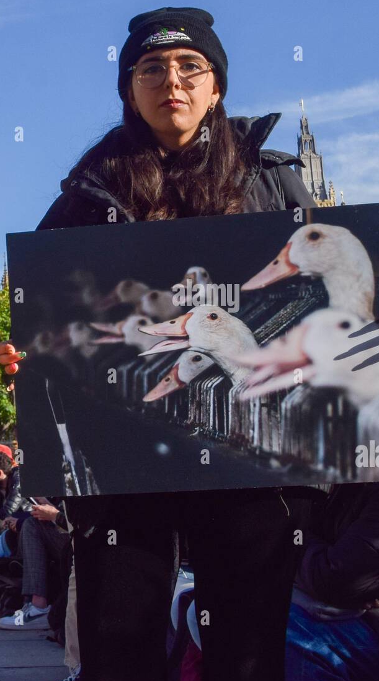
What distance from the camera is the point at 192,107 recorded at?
294cm

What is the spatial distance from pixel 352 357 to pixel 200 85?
3.09ft

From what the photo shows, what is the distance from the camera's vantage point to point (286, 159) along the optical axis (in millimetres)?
3010

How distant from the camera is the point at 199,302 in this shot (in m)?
2.76

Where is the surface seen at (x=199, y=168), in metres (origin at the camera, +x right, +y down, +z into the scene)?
(0.03, -0.51, 2.90)

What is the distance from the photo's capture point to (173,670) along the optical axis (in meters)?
3.06

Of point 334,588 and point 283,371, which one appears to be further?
point 334,588

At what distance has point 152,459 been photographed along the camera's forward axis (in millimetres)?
2703

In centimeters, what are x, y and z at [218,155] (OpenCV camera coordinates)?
(9, -55, 291)

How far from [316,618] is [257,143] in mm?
2019

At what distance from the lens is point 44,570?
27.4 feet

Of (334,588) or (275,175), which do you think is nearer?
(275,175)

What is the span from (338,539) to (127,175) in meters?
1.81

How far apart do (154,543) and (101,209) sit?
967mm

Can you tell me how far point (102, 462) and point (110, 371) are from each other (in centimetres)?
25

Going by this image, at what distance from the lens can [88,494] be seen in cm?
268

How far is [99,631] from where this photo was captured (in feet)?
8.78

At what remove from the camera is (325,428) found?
2717 millimetres

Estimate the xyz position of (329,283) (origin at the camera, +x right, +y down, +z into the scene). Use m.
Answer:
(0.40, -0.16, 2.79)

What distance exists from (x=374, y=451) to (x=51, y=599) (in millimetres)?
6363
